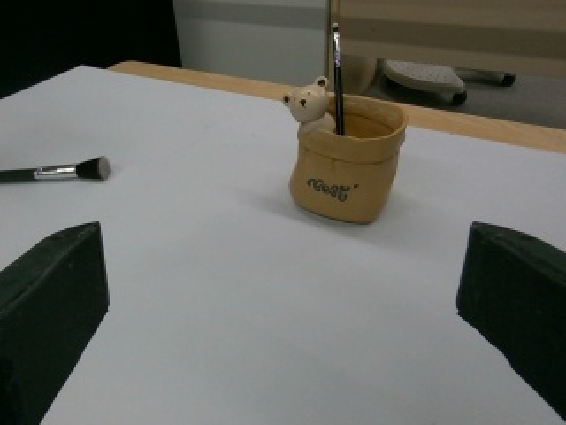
(1) How far off is the tan cup from whoever took this picture?
Solution: 10.7 inches.
(2) How far off is the thin brush seen at (x=92, y=170) from whoever took this picture?
Solution: 14.8 inches.
(3) How far should the jaws open to grab the tan cup?
Solution: 2.8 inches.
